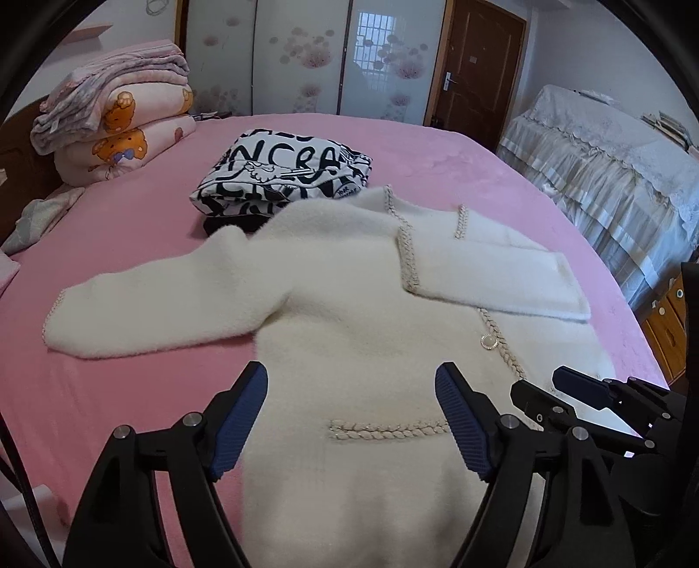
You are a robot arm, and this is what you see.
Q1. Check the photo: how much farther is pixel (323, 132) than pixel (356, 195)?
a. 0.32 meters
b. 0.21 meters
c. 0.50 meters
d. 0.79 meters
A1. c. 0.50 meters

Q2. Pixel (426, 454) nearer to the lens than pixel (226, 119)?
a. No
b. Yes
A2. b. Yes

Q3. Is pixel (327, 266) located more distant from the camera compared to pixel (271, 519)?
a. Yes
b. No
A3. a. Yes

Q4. What's the range from the camera to pixel (230, 271)?
a. 0.17 meters
b. 0.32 meters
A4. b. 0.32 meters

Q5. what is distance between pixel (226, 119) and pixel (356, 195)
a. 3.39 meters
b. 0.80 meters
c. 1.29 meters
d. 2.09 meters
A5. c. 1.29 meters

